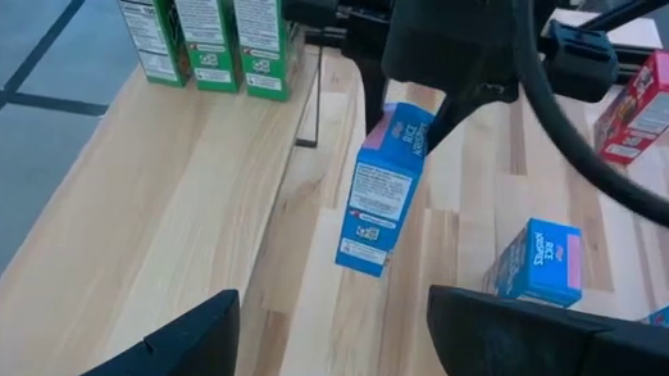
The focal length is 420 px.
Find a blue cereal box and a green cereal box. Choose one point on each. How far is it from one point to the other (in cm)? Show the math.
Blue cereal box: at (394, 149), depth ≈ 27.4 cm
Green cereal box: at (214, 78), depth ≈ 41.9 cm
Difference in the image plane ≈ 17.8 cm
Depth difference = 41.9 - 27.4 = 14.5 cm
Total distance = sqrt(difference in the image plane^2 + depth difference^2) = sqrt(17.8^2 + 14.5^2) = 23.0 cm
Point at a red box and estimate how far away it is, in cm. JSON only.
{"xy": [661, 94], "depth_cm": 47.8}
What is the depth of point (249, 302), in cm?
47.2
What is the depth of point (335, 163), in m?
0.574
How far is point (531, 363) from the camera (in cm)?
6.5
